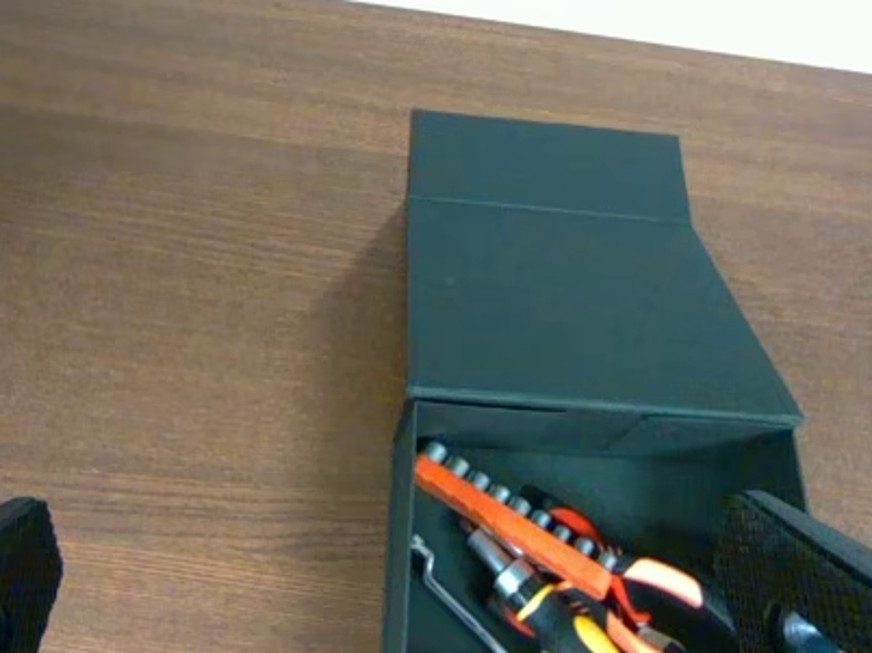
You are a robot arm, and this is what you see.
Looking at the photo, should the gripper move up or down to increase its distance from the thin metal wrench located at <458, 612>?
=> Up.
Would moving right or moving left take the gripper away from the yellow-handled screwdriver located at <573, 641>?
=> Left.
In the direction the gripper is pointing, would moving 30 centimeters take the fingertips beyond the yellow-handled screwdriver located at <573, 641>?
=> Yep.
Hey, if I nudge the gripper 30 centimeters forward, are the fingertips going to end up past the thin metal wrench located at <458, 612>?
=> Yep.
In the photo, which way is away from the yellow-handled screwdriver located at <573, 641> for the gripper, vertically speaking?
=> Up.
